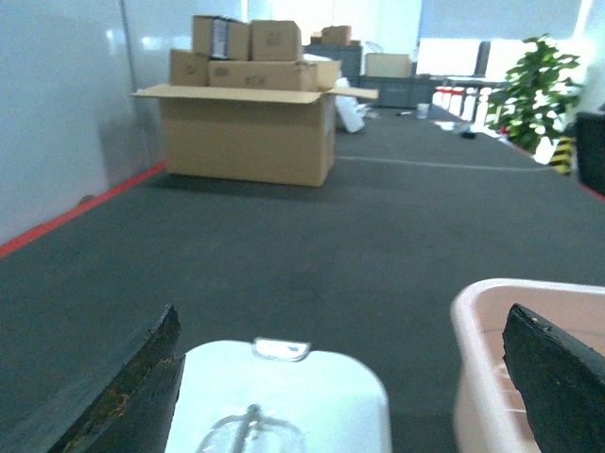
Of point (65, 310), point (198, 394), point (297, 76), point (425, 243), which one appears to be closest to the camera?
point (198, 394)

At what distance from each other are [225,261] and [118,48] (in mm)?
716

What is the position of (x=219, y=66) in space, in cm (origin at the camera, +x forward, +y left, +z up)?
(99.9, 23.4, 44.4)

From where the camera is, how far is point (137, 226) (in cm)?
80.0

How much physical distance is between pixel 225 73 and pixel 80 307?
70.8cm

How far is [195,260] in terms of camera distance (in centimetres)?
67.7

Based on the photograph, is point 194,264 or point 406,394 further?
point 194,264

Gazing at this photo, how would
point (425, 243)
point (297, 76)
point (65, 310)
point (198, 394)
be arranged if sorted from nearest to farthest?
point (198, 394)
point (65, 310)
point (425, 243)
point (297, 76)

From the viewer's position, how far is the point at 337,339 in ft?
1.628

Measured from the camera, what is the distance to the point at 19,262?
2.147 ft

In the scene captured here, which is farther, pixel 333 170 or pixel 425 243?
pixel 333 170

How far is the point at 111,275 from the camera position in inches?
24.62

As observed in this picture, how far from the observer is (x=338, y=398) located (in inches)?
15.45

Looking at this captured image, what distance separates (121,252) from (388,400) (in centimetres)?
53.3

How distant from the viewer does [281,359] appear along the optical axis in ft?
1.441

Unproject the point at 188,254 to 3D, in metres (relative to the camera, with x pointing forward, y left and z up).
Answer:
(0.695, 0.219, -0.036)

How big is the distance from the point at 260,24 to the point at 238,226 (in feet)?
1.750

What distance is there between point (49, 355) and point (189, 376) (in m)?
0.186

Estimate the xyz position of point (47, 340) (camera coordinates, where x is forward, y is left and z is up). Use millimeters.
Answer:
(483, 332, -135)

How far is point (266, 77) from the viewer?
3.222ft

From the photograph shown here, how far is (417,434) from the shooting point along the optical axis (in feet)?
1.225

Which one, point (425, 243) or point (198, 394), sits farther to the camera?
point (425, 243)

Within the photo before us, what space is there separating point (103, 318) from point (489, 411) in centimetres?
49.4
